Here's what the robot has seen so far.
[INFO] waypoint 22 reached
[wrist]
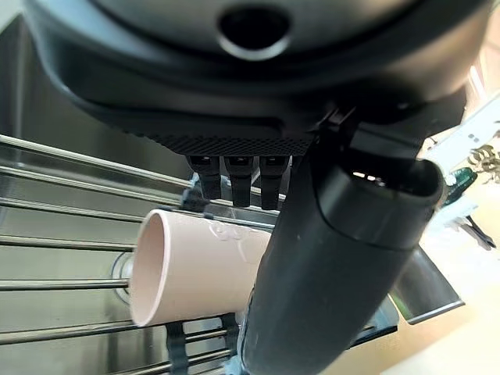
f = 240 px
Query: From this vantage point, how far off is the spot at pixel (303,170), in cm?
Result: Its depth is about 6.5 centimetres.
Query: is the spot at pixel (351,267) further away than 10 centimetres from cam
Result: Nope.
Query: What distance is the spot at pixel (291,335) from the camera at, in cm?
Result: Looks like 7.6 centimetres.
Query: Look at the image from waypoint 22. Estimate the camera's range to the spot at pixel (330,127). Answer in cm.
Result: 6.0 centimetres or so.
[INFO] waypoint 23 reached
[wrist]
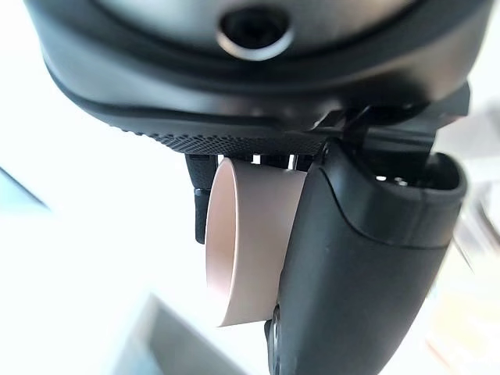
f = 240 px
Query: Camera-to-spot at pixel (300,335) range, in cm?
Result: Roughly 7.3 centimetres.
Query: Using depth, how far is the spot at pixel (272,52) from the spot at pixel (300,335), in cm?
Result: Roughly 7.5 centimetres in a straight line.
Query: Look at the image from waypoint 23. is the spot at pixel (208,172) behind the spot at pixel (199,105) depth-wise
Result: Yep.
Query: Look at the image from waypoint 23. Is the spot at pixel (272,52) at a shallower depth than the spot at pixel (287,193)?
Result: Yep.
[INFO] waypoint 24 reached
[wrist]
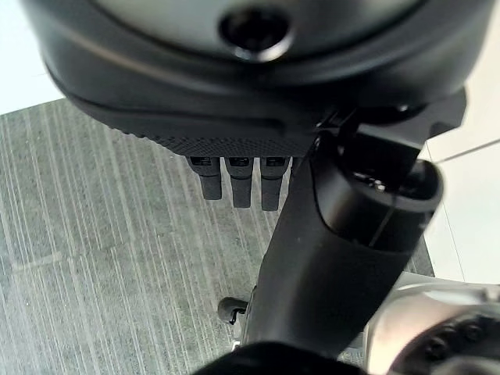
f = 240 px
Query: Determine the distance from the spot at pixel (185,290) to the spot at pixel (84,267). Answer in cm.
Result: 25.7 centimetres
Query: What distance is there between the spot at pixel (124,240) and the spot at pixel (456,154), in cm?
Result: Straight line: 76.0 centimetres.
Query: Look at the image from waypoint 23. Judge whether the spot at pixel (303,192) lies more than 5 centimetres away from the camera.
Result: Yep.
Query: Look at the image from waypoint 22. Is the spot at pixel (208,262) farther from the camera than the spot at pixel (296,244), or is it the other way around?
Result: the spot at pixel (208,262)
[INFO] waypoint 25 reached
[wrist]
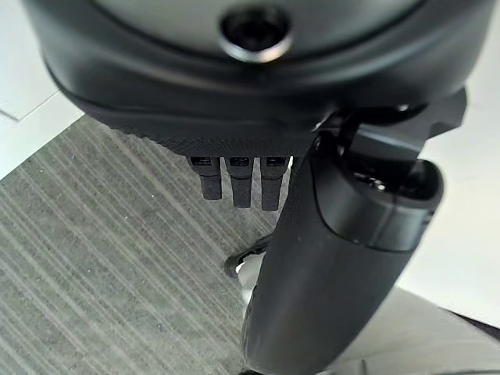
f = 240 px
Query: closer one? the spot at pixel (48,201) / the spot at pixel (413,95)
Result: the spot at pixel (413,95)
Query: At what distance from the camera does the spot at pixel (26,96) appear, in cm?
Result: Somewhere near 40.1 centimetres.
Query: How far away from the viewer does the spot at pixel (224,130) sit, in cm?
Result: It's roughly 6.4 centimetres from the lens.
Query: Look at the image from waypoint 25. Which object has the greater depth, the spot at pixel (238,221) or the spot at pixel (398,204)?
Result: The spot at pixel (238,221), I'd say.
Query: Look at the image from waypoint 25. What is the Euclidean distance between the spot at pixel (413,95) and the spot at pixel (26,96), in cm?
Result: Best guess: 58.2 centimetres.
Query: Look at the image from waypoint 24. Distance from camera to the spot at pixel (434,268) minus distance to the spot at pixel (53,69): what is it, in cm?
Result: 55.0 centimetres behind.
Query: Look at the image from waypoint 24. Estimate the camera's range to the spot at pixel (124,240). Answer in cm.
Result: Close to 59.5 centimetres.
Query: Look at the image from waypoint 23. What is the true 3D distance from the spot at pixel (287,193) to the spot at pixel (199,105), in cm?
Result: Close to 5.4 centimetres.
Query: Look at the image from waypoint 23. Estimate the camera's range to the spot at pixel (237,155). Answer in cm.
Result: Its depth is about 10.8 centimetres.
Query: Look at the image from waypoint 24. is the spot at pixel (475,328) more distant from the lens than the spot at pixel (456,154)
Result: Nope.
